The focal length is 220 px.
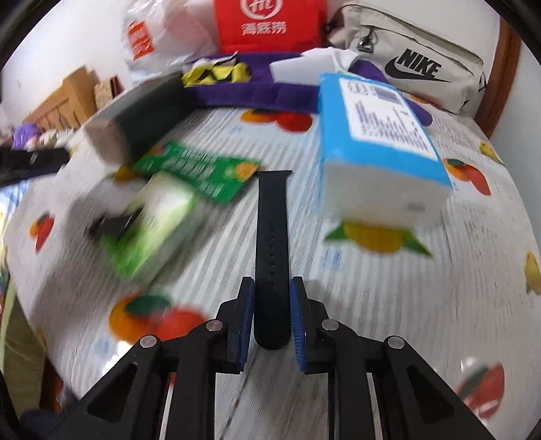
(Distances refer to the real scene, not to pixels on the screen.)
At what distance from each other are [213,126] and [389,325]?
257 millimetres

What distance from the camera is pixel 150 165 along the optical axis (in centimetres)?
18.7

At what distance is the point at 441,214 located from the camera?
0.493ft

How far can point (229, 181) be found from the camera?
0.166m

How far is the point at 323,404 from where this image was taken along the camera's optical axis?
0.082 m

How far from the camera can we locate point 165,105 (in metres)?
0.210

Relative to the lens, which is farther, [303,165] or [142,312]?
[303,165]

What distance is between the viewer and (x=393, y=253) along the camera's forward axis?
0.133m

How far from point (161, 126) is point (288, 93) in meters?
0.154

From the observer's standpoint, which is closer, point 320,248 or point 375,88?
point 320,248

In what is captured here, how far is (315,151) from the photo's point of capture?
0.197m

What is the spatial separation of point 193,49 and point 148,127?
328 mm

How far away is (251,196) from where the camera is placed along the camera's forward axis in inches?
6.56

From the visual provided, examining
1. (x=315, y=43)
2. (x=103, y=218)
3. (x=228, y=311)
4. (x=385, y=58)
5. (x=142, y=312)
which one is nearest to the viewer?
(x=228, y=311)

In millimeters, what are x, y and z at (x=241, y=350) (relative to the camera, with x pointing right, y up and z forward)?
(-10, -46, 67)

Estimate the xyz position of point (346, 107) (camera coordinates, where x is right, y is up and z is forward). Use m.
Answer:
(0.056, 0.083, 0.137)

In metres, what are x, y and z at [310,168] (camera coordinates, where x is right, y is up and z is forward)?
(0.035, 0.045, 0.184)

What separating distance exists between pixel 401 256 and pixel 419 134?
0.090m

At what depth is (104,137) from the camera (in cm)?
17.0

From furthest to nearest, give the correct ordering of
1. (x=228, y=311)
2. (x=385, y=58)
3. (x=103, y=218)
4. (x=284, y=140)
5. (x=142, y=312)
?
(x=385, y=58), (x=284, y=140), (x=103, y=218), (x=142, y=312), (x=228, y=311)

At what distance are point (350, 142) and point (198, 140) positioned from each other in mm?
168

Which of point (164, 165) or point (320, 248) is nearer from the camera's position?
point (320, 248)

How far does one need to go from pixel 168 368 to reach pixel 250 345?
55mm
